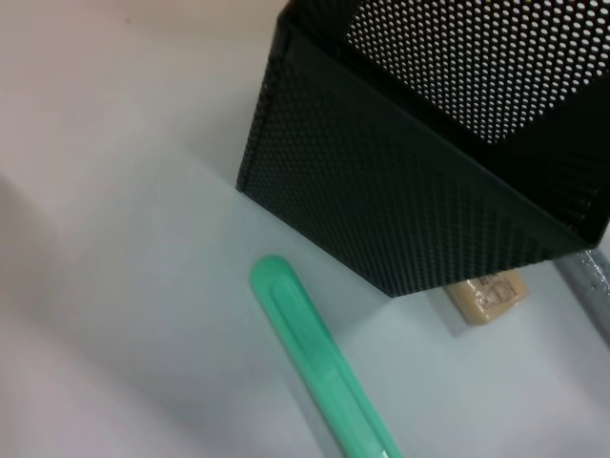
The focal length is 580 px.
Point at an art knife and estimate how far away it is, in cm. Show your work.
Location: (319, 363)
Edge pixels: (300, 376), (340, 353)
Size in pixels = sqrt((340 - 300)**2 + (376 - 353)**2) = 46 px
Real size ~ 1.6 cm
Distance = focal length * real size / size in pixels = 580 * 1.6 / 46 = 20.2 cm
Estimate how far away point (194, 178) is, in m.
0.214
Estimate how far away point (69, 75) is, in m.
0.214
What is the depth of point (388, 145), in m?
0.124
